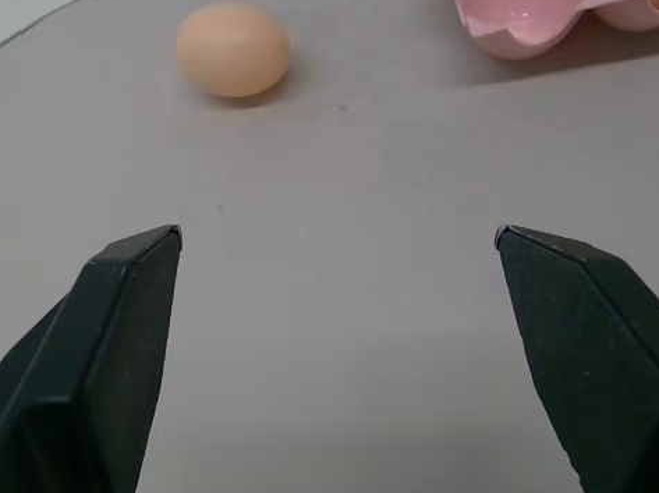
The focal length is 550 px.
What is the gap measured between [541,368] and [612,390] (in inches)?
0.75

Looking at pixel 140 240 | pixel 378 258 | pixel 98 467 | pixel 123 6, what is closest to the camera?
pixel 98 467

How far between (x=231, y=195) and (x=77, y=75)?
0.123 m

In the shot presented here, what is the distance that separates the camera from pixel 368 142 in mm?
212

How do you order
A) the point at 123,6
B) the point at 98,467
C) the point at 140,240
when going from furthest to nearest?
the point at 123,6
the point at 140,240
the point at 98,467

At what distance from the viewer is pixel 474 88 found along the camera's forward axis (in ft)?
0.720

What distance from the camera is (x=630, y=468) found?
0.230ft

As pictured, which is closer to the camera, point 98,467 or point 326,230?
point 98,467

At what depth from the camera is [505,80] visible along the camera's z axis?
0.719 ft

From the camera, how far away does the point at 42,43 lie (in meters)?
0.280

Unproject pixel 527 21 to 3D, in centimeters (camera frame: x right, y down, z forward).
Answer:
(7.7, -8.8, 21.4)

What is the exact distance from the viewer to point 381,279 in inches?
6.99

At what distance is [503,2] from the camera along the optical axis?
21.7 centimetres

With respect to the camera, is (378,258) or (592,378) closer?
(592,378)

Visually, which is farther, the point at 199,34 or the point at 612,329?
the point at 199,34

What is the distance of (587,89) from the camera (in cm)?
21.1

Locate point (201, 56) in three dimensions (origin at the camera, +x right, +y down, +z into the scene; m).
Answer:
(-0.051, -0.075, 0.210)

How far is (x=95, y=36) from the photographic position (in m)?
0.276

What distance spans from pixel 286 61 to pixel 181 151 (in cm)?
5.7

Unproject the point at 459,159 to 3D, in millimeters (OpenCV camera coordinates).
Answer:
(47, -32, 202)

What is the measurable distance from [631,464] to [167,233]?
7.5 cm

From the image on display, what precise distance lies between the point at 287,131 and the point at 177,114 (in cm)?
5.2

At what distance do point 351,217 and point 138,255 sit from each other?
123 millimetres
